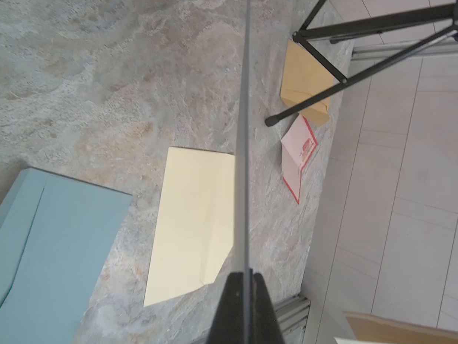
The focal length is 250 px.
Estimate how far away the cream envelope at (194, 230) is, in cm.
38.2
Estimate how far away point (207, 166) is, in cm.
40.2
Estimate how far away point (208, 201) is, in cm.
41.4
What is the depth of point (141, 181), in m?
0.329
